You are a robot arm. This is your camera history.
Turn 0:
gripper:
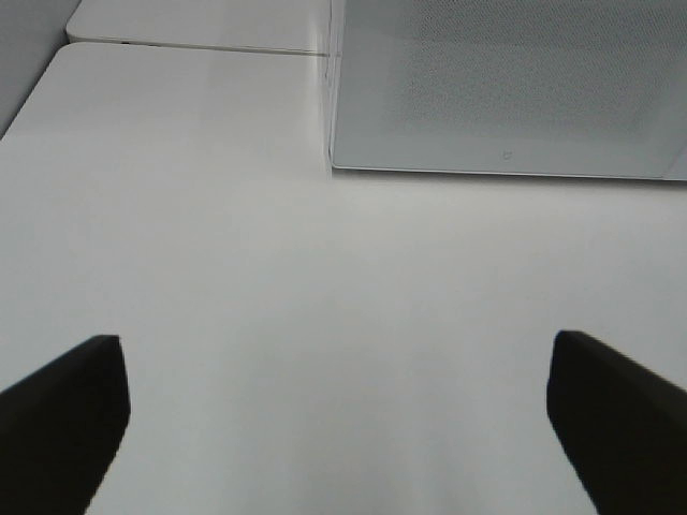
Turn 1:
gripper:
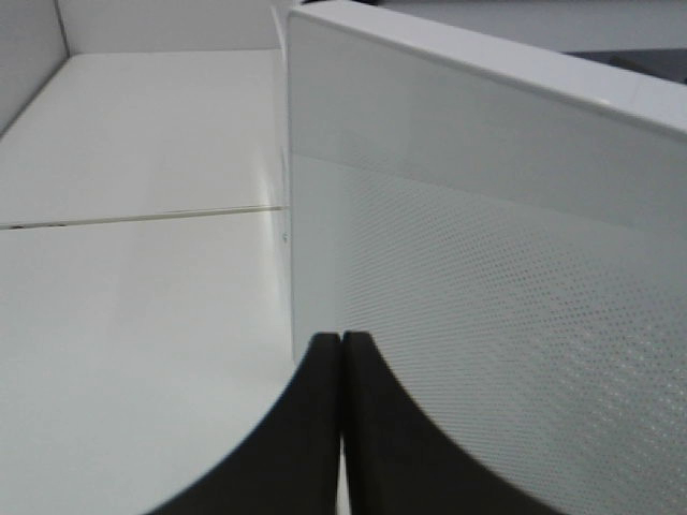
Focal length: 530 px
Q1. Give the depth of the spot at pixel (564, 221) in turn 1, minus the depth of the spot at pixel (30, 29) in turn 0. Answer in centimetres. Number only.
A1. -44.0

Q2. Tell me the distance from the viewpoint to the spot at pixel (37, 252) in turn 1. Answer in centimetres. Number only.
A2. 49.3

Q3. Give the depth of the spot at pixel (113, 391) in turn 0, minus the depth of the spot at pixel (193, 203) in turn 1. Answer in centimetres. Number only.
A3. -44.2

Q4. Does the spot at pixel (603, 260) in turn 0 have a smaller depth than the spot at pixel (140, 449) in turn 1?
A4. No

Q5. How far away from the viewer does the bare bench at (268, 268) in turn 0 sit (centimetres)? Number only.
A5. 43.9

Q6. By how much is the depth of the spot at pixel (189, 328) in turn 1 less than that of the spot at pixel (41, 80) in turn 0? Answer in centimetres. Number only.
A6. 18.9

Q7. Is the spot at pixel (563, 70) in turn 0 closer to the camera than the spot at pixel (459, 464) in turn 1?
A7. No

